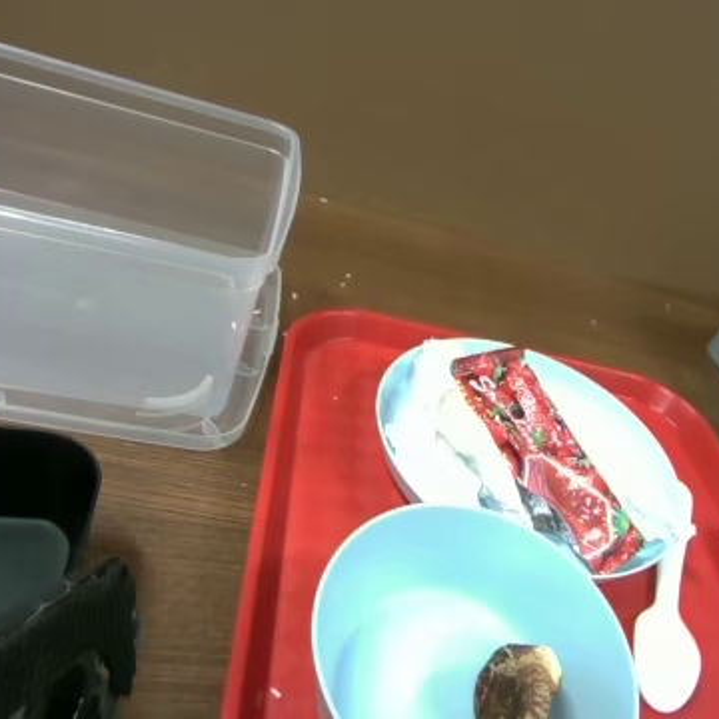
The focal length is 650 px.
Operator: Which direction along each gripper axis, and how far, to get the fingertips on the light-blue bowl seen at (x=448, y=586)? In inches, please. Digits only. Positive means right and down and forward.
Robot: (-0.1, 5.6, 5.6)
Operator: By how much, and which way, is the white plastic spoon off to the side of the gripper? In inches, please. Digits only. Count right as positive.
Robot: 3.8
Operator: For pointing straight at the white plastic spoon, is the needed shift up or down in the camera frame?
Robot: down
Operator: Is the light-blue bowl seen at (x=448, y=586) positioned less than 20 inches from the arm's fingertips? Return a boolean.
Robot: true
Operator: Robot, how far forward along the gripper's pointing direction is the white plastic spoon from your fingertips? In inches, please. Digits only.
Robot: 5.4
